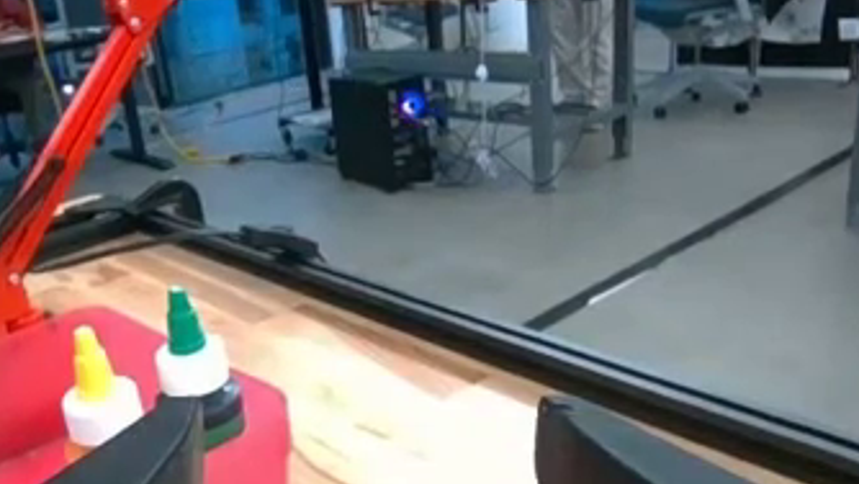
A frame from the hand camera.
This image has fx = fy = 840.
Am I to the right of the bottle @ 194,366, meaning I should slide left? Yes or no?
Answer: Yes
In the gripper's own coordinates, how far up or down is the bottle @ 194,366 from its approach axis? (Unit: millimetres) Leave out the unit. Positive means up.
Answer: -77
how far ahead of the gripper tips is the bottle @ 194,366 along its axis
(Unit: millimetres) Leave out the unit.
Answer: 193
